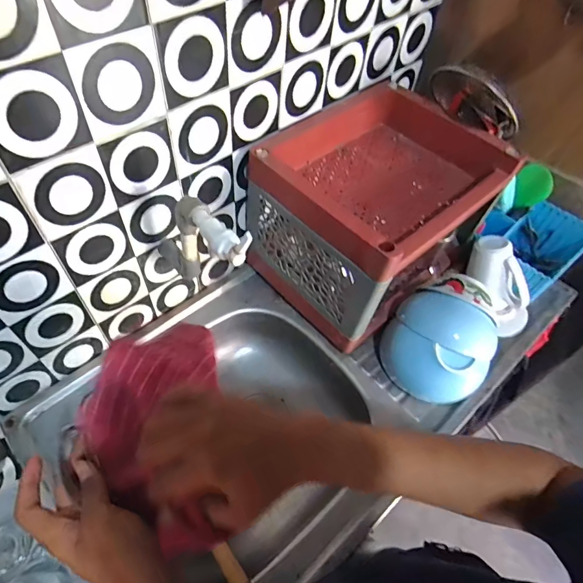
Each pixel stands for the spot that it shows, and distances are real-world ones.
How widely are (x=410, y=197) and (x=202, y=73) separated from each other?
0.400 m

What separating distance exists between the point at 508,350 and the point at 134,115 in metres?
0.764

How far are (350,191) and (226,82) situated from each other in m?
0.277

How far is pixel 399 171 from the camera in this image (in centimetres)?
75.8

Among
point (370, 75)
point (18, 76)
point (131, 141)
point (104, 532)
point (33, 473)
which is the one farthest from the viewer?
point (370, 75)

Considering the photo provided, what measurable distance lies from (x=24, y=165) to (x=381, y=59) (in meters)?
0.638

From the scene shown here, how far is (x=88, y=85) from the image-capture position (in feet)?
1.363

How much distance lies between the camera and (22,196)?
1.429 ft

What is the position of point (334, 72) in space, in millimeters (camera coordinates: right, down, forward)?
(70, -365, 687)

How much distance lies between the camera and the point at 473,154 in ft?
2.370

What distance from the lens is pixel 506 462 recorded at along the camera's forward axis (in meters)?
0.347

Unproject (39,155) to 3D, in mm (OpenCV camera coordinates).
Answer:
(-273, -147, 418)

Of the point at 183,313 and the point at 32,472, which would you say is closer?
the point at 32,472

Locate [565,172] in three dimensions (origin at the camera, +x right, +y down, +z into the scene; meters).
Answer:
(0.540, -0.234, 0.847)

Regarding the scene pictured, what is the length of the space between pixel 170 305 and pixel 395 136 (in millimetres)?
547

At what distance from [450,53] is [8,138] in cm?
80.0

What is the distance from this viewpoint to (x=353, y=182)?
0.730 m

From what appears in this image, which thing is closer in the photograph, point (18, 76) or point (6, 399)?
point (18, 76)

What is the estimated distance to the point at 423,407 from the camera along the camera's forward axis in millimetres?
721

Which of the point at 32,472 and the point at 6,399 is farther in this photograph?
the point at 6,399

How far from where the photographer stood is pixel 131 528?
0.283 meters

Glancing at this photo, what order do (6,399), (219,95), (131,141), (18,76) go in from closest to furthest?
1. (18,76)
2. (131,141)
3. (219,95)
4. (6,399)

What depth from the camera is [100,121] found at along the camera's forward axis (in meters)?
0.448
